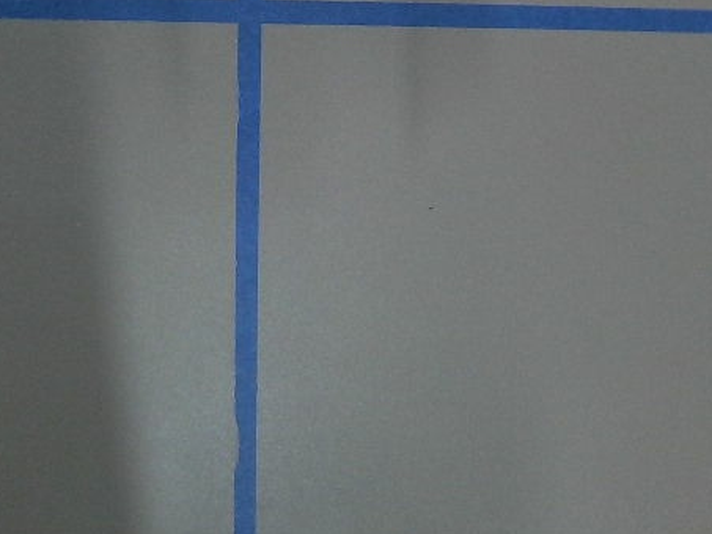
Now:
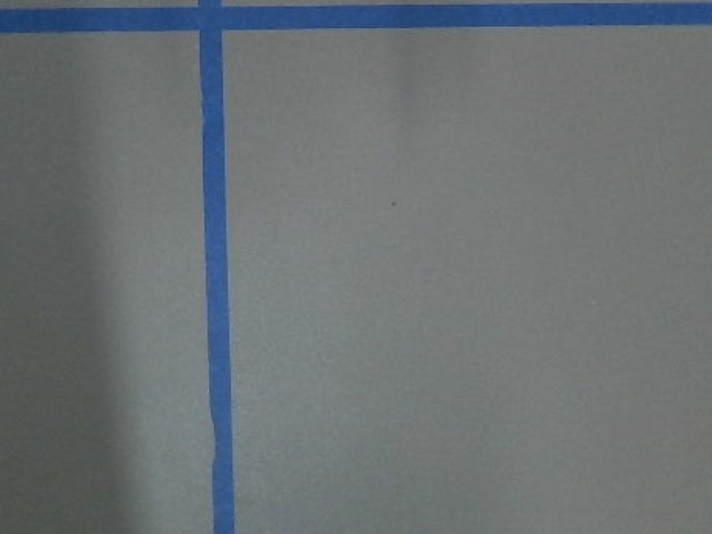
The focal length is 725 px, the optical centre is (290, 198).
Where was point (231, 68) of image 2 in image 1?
[269, 63]
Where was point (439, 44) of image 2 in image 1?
[482, 45]
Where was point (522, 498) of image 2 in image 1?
[547, 508]
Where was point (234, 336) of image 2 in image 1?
[262, 339]
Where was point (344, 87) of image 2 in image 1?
[384, 85]
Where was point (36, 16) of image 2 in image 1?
[69, 2]
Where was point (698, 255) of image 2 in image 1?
out of view
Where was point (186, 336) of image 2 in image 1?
[212, 337]
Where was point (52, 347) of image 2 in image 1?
[75, 346]
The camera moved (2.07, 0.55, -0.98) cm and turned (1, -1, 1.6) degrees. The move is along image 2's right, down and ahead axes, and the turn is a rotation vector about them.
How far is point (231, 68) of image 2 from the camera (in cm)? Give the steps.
In image 1: (269, 63)
Lens distortion: small
Without the rotation = (269, 63) rotated by (-1, 1, -1.6) degrees = (278, 77)
Parallax in x = 278 - 231 = 47 px
Pixels from centre = 278 - 290 = -12 px
Depth = (focal length * move right - pixels from centre * move ahead) / parallax = (725 * 2.07 - (-12) * (-0.98)) / 47 = (1500.75 - 11.76) / 47 = 1488.99 / 47 = 31.7 cm
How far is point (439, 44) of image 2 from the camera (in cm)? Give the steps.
In image 1: (482, 45)
Lens distortion: small
Without the rotation = (482, 45) rotated by (-1, 1, -1.6) degrees = (491, 52)
Parallax in x = 491 - 439 = 52 px
Pixels from centre = 491 - 290 = 201 px
Depth = (focal length * move right - pixels from centre * move ahead) / parallax = (725 * 2.07 - 201 * (-0.98)) / 52 = (1500.75 - (-196.98)) / 52 = 1697.73 / 52 = 32.6 cm
